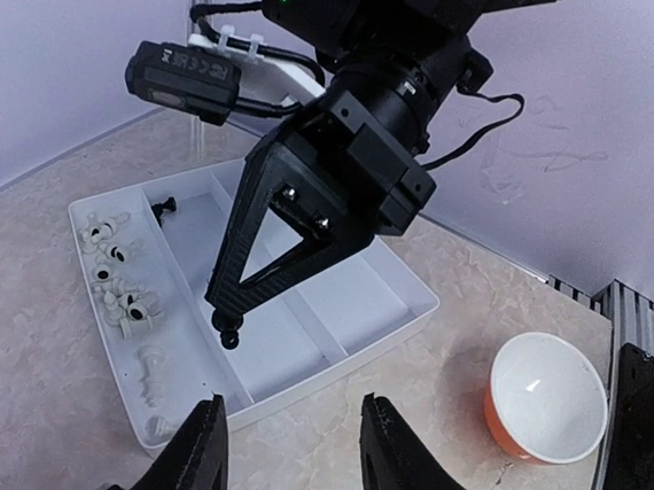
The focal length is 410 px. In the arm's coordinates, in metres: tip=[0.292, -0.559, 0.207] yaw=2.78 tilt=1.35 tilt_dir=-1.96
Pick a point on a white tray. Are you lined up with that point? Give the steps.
White tray: at (341, 318)
Going straight down, the gripper lands: below the image
Offset right in the image ~ 0.068 m
Offset up in the image ~ 0.176 m
Image right, in the arm's axes = (cos(yaw), sin(yaw)) = (cos(2.78), sin(2.78)) = (-0.935, 0.354)
Image up, in the arm's axes = (-sin(yaw), cos(yaw)) = (-0.354, -0.935)
Move = offset right * image right + offset up * image up = 0.068 * (-0.935, 0.354) + 0.176 * (-0.354, -0.935) = (-0.126, -0.140) m
New position = tip + move = (0.292, -0.559) + (-0.126, -0.140) = (0.166, -0.699) m
Length of the move = sqrt((-0.126)**2 + (-0.140)**2) = 0.188 m
Lined up (within 0.02 m)? 0.188 >= 0.02, so no
